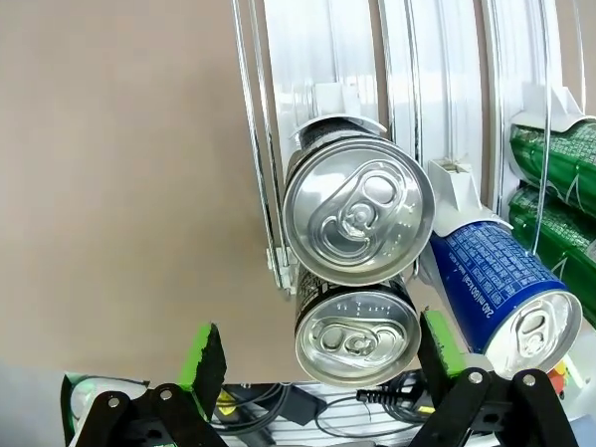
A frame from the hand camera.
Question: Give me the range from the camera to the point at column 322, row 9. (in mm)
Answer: roughly 199 mm

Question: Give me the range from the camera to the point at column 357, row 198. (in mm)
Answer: roughly 116 mm

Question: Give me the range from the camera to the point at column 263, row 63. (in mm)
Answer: roughly 217 mm

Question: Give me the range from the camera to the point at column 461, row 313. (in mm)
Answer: roughly 148 mm

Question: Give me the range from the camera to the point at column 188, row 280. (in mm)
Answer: roughly 276 mm

